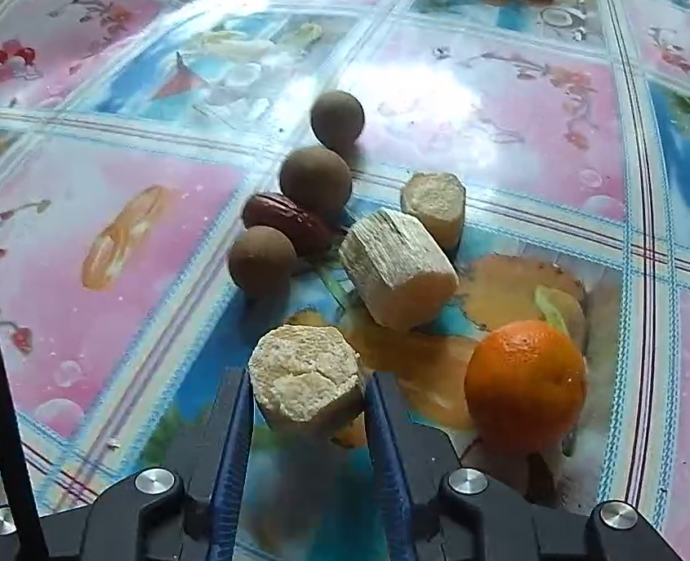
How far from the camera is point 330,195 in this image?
17.1 centimetres

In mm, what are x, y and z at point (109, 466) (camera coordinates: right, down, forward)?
(-68, 56, 129)

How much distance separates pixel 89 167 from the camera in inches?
8.25

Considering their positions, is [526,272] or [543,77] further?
[543,77]

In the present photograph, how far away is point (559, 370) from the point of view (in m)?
0.12

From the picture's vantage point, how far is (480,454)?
0.428ft

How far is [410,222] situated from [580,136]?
0.11 m

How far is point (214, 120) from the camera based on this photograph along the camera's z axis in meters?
0.22

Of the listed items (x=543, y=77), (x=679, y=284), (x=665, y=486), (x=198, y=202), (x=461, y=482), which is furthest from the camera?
(x=543, y=77)

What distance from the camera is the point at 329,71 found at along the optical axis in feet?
0.79

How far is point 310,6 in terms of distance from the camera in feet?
0.95

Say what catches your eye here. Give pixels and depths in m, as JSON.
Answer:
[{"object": "ridged cane chunk", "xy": [397, 268], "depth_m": 0.138}, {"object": "smaller cut round", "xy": [432, 195], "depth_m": 0.167}, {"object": "pale cut chunk", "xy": [306, 383], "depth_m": 0.116}]

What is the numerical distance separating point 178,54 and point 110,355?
0.649 feet

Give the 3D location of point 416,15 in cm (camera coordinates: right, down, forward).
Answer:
(4.7, -16.1, 27.7)

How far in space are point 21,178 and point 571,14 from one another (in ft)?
1.15

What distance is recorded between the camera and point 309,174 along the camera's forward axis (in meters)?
0.17

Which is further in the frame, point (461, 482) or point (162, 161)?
point (162, 161)

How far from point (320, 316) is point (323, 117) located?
0.08m
